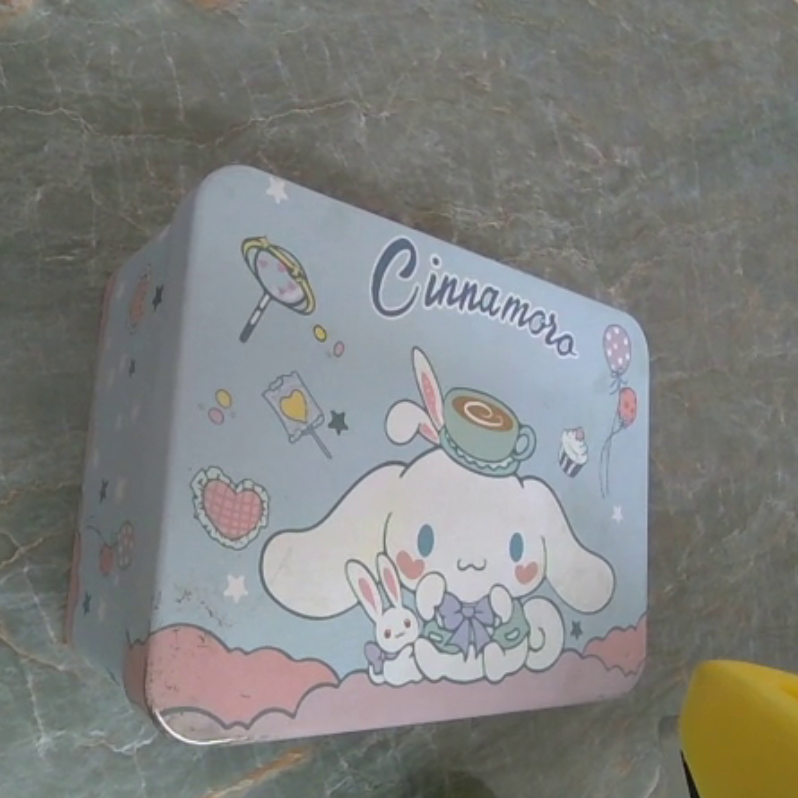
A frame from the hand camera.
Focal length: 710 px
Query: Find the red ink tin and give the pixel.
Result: not found
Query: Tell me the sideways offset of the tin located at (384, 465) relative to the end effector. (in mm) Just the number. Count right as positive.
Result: 13
